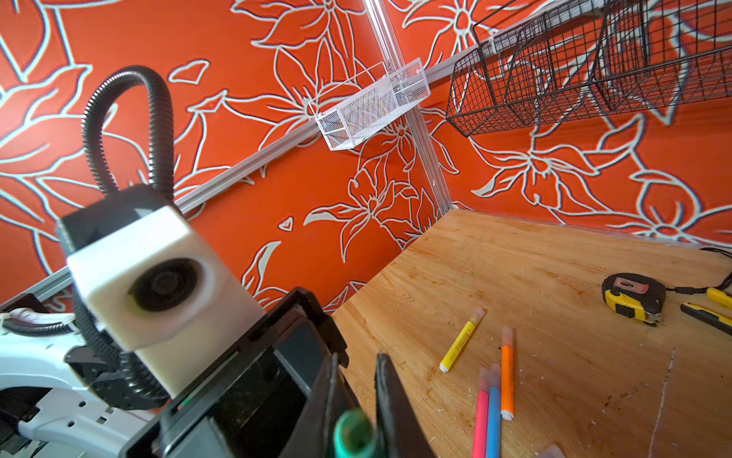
The camera is separated from the green pen at (x=353, y=434) by 2.4 inches.
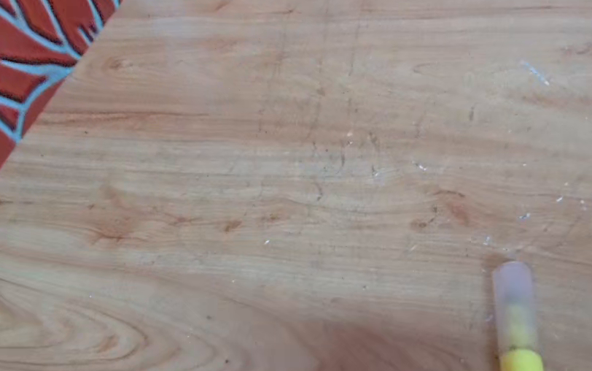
The camera is separated from pixel (x=403, y=31) by 12.7 inches.
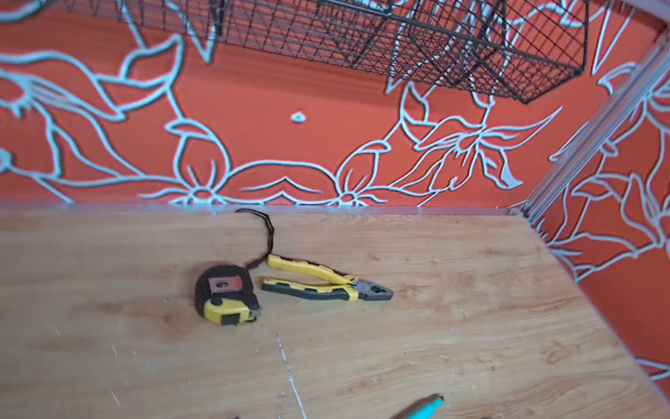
The camera is separated from the tape measure at (x=226, y=296) by 15.7 inches.
